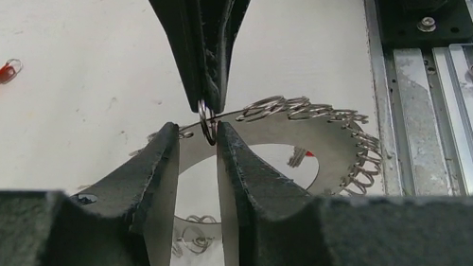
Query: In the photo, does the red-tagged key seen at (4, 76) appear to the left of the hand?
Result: yep
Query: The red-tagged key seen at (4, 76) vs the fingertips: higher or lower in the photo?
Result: Higher.
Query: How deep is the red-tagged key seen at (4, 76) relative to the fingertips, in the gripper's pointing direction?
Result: Roughly 0.198 m.
